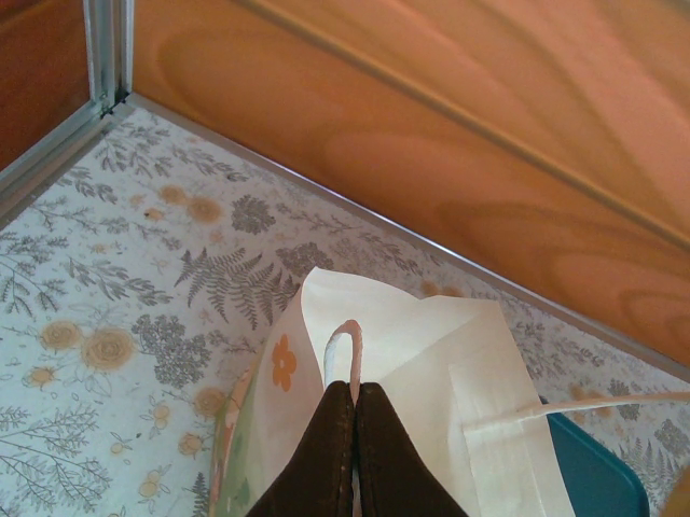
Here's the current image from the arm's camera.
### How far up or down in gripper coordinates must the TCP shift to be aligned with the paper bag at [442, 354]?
Down: 86 millimetres.

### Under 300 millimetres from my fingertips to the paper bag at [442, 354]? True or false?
True.

